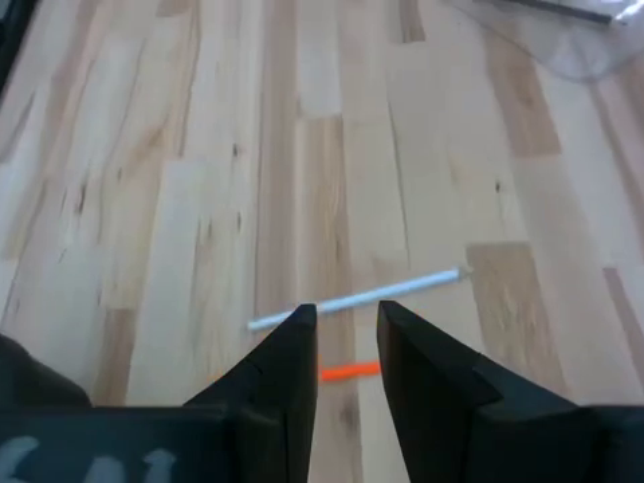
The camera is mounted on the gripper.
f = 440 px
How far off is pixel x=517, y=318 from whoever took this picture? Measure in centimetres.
30.8cm.
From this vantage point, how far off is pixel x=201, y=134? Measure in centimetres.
It's roughly 42.8cm from the lens.
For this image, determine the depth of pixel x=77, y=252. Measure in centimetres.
The camera is 38.7cm from pixel x=77, y=252.
